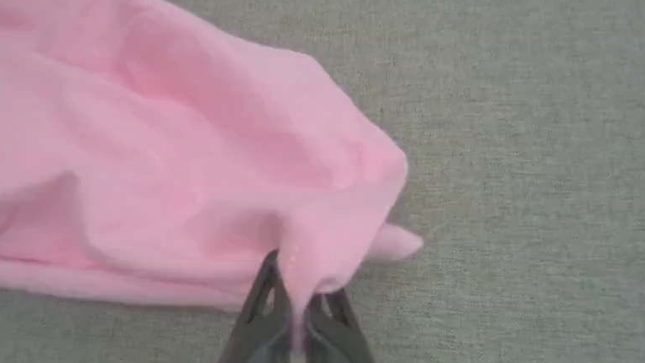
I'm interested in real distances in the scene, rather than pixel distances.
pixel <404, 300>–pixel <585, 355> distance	0.060 m
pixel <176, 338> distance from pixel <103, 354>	0.033 m
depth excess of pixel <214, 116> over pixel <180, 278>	0.030 m
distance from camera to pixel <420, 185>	0.172 m
